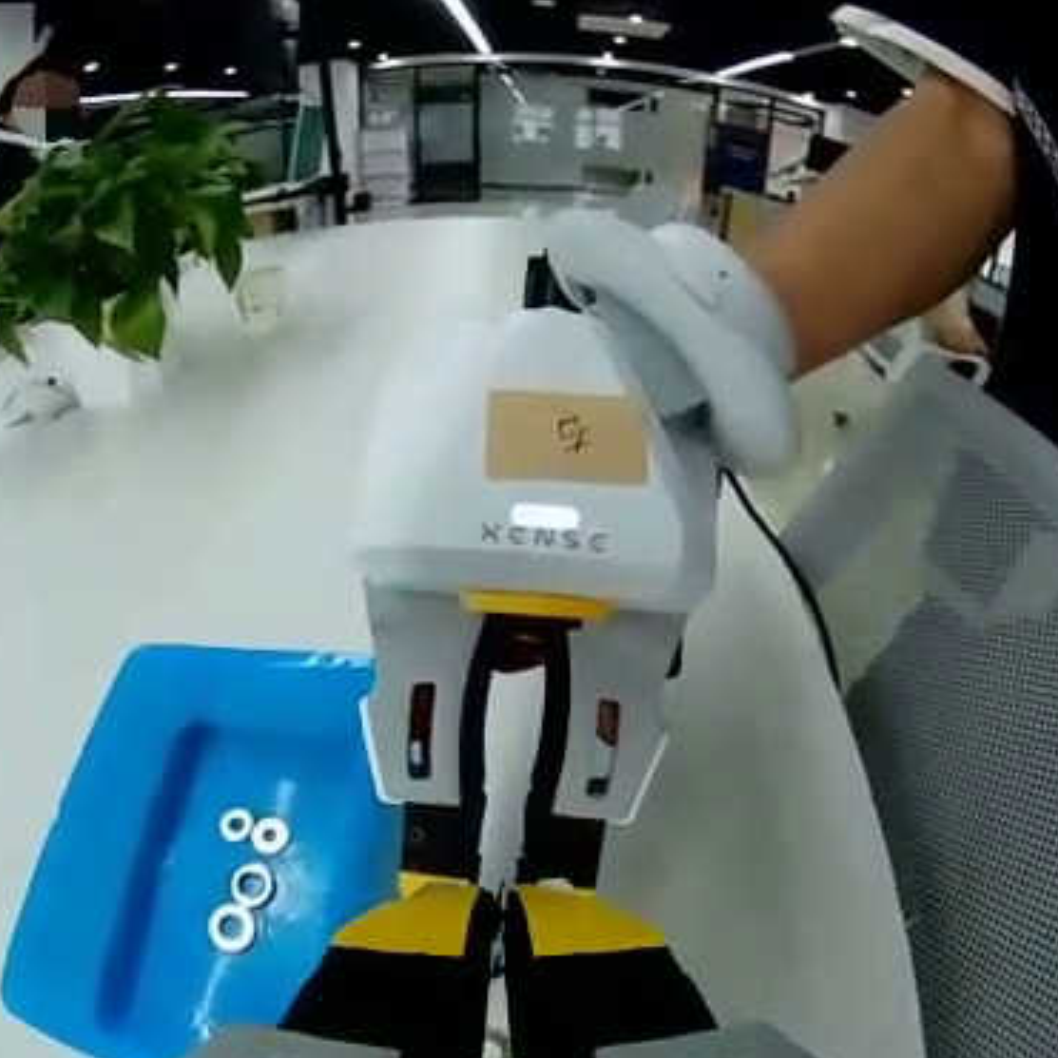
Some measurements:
Input: When the tan label @ [586, 440] is pulled away from the washer @ [232, 925], which side of the tan label @ [586, 440] goes last, right or left?
(A) right
(B) left
Output: B
Input: Is it untrue that the washer @ [232, 925] is not right of the tan label @ [586, 440]?
(A) no
(B) yes
Output: A
Input: Where should a text box go to avoid covering the blue container @ [206, 728], left or right?
(A) left
(B) right
Output: B
Input: Under the convention that brightness falls off with distance from the lens in a depth image, which object shows up more dimly, the tan label @ [586, 440] or the washer @ [232, 925]?
(A) the tan label
(B) the washer
Output: B
